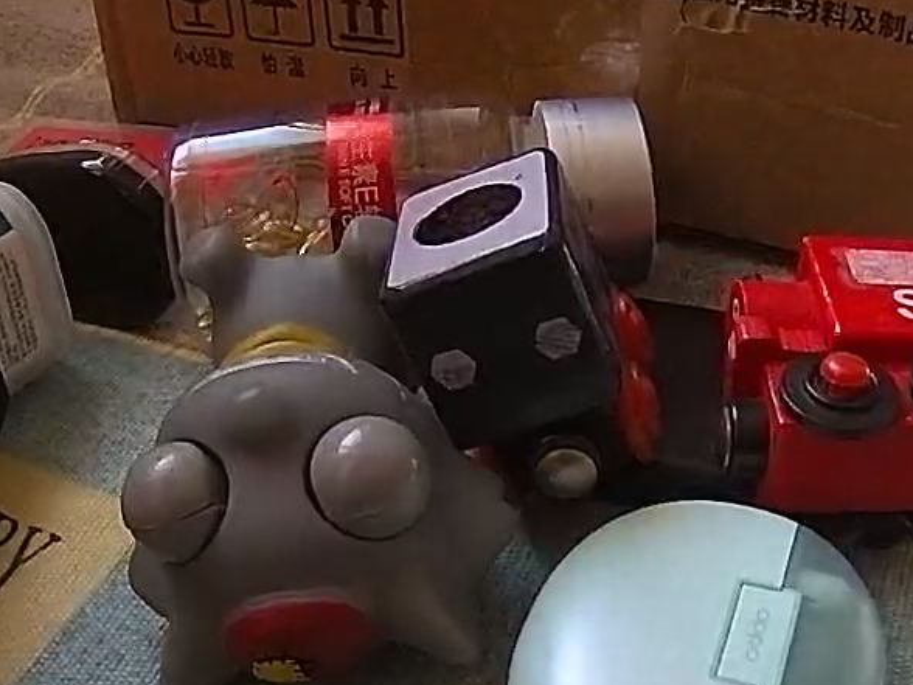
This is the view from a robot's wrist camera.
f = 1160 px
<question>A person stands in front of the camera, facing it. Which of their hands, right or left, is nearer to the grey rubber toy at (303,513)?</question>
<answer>right</answer>
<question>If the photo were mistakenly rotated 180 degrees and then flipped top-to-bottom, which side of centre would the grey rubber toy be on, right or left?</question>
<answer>right</answer>
